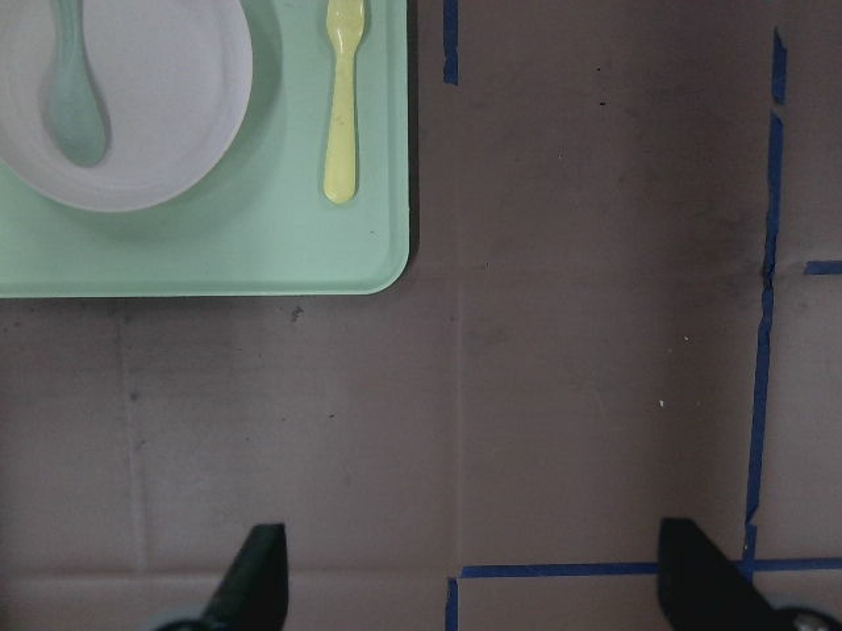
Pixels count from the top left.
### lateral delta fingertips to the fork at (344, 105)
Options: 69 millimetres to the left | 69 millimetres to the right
69 millimetres to the left

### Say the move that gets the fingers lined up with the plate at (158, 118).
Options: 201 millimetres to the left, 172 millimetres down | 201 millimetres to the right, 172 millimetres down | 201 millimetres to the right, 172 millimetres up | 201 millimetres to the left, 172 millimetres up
201 millimetres to the left, 172 millimetres up

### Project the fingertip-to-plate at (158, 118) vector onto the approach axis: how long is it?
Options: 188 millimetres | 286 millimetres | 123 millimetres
286 millimetres

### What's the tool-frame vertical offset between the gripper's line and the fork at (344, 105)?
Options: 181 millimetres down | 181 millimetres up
181 millimetres up

